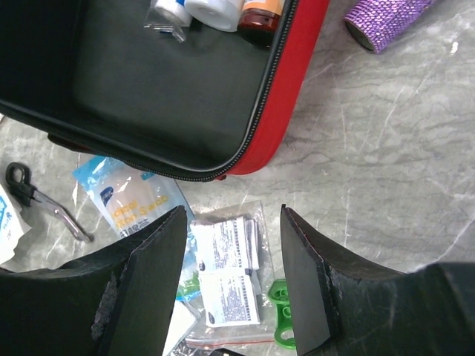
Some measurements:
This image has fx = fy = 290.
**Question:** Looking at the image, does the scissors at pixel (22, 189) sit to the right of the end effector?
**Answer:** nope

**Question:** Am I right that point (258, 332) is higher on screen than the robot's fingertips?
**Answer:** nope

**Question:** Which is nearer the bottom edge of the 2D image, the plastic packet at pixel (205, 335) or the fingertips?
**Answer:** the plastic packet at pixel (205, 335)

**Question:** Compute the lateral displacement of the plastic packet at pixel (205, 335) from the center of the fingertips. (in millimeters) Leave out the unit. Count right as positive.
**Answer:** -31

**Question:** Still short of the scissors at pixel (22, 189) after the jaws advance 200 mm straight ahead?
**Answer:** nope

